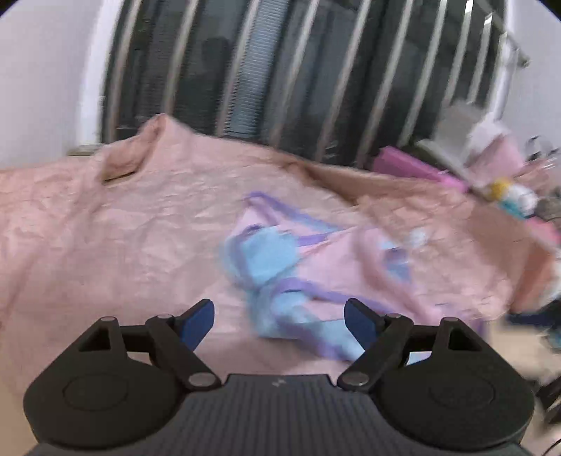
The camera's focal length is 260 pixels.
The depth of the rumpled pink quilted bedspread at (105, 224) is 25 cm.
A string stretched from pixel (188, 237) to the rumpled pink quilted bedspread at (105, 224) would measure 10 cm.
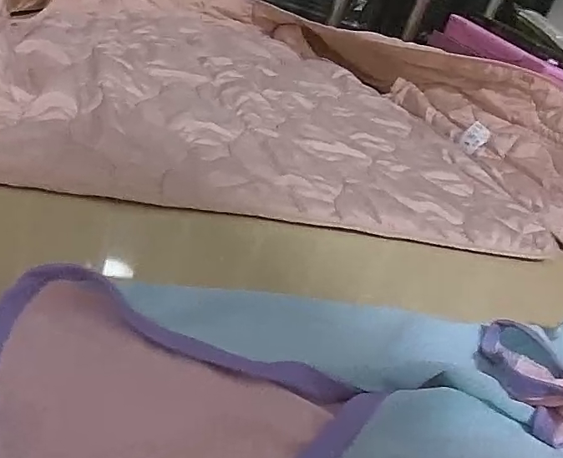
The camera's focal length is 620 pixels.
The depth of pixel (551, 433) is 28 cm.
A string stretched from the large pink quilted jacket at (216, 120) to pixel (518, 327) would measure 27 cm.
